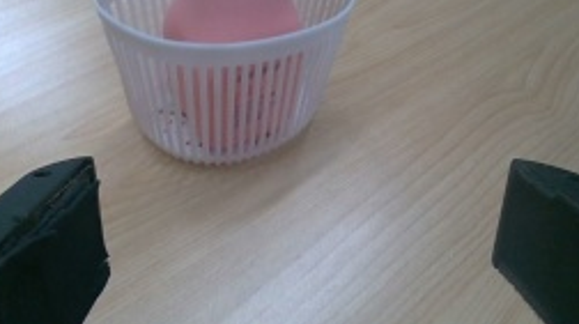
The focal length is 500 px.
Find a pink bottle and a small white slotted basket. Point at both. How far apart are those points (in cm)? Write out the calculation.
Pink bottle: at (233, 5), depth ≈ 24.5 cm
Small white slotted basket: at (224, 97), depth ≈ 26.3 cm
Offset in the image plane ≈ 4.2 cm
Depth offset = 26.3 − 24.5 = 1.8 cm
Total distance = √(offset in the image plane² + depth offset²) = √(4.2² + 1.8²) = 4.6 cm
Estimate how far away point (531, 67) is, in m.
0.40
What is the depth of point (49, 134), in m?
0.32
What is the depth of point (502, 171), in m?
0.33
